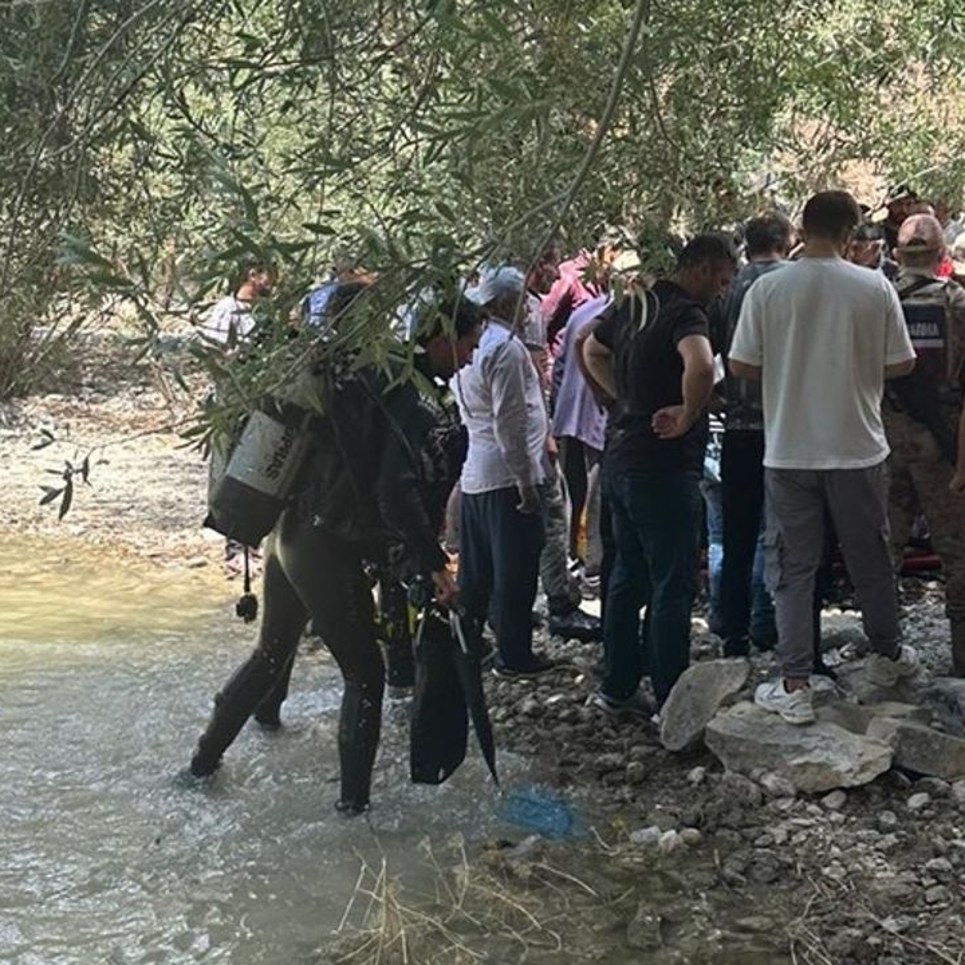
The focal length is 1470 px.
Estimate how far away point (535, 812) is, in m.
5.738
